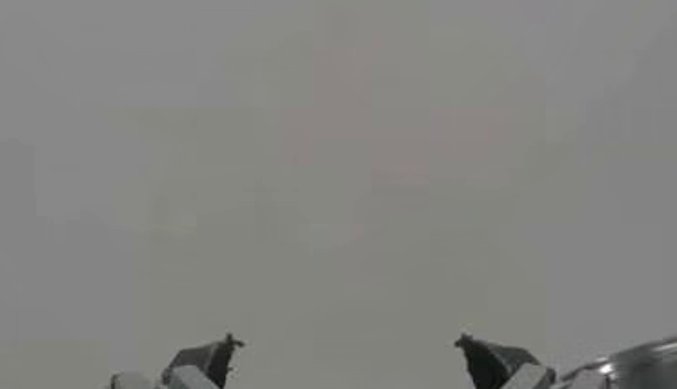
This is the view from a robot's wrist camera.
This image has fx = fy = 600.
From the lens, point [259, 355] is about twenty-one inches away.
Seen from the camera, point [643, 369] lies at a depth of nineteen inches.
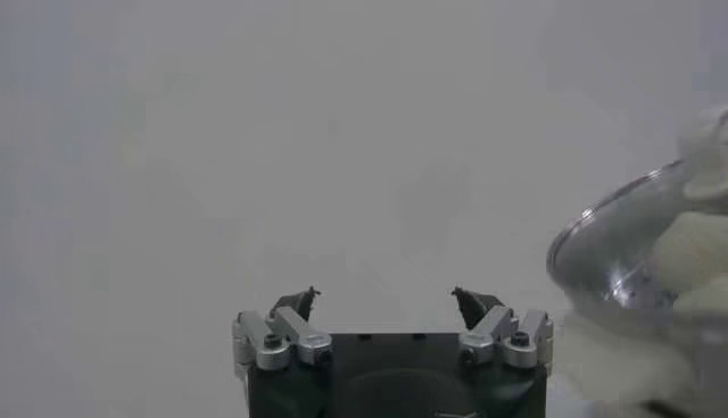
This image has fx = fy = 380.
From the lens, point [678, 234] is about twelve inches away.
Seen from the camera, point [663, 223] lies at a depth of thirteen inches.
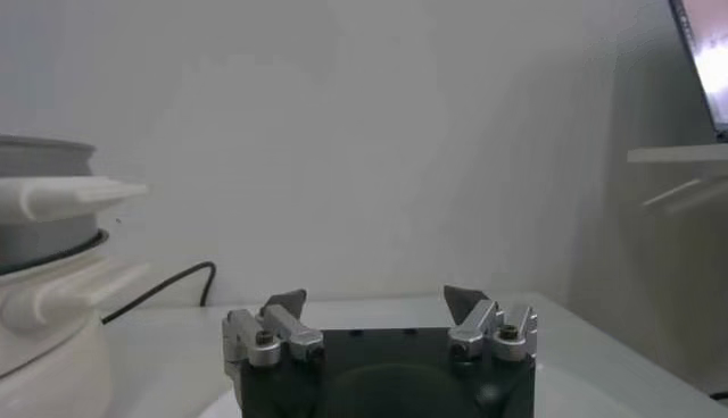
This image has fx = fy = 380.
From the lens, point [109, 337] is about eighteen inches away.
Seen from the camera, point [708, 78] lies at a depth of eighteen inches.
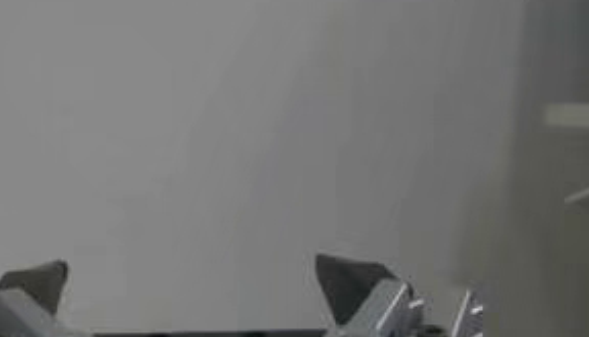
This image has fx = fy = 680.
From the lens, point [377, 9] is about twenty-four inches away.
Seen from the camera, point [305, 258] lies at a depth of twenty-four inches.
